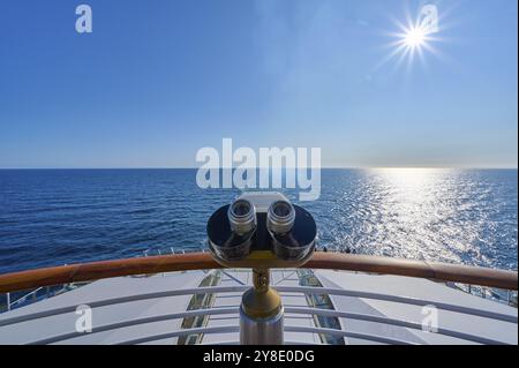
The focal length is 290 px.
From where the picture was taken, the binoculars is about 34 in away.
